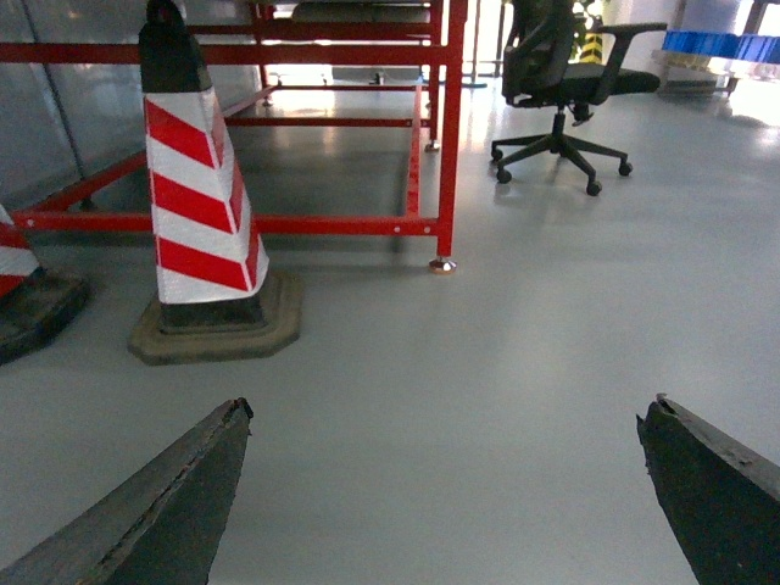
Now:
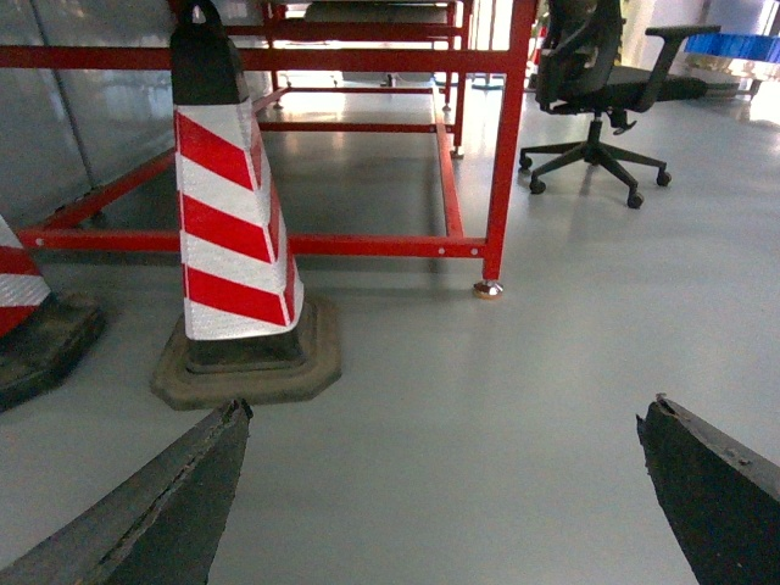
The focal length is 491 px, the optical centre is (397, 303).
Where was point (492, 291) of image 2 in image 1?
[446, 267]
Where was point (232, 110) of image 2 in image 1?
[194, 97]
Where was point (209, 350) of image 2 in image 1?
[179, 313]
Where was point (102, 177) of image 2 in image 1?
[91, 167]
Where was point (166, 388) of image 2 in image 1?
[141, 346]
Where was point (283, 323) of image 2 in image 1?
[245, 289]
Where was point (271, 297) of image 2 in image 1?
[234, 265]
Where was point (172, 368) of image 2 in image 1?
[148, 330]
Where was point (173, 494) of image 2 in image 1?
on the gripper
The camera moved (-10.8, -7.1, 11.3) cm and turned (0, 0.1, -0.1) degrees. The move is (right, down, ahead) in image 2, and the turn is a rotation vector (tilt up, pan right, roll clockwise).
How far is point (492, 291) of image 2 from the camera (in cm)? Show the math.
Match in image 1: (446, 267)
Lens distortion: small
Without the rotation = (446, 267) rotated by (0, -0.1, 0.1) degrees = (445, 267)
Shift in x = 445 - 492 = -47 px
Pixels from centre = 445 - 397 = 48 px
Depth = (focal length * move right - pixels from centre * move ahead) / shift = (491 * (-10.8) - 48 * 11.3) / (-47) = (-5302.8 - 542.4) / (-47) = -5845.2 / (-47) = 124.4 cm
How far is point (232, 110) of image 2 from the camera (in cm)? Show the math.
Match in image 1: (194, 97)
Lens distortion: small
Without the rotation = (194, 97) rotated by (0, -0.1, 0.1) degrees = (193, 96)
Shift in x = 193 - 232 = -39 px
Pixels from centre = 193 - 397 = -204 px
Depth = (focal length * move right - pixels from centre * move ahead) / shift = (491 * (-10.8) - (-204) * 11.3) / (-39) = (-5302.8 - (-2305.2)) / (-39) = -2997.6 / (-39) = 76.9 cm
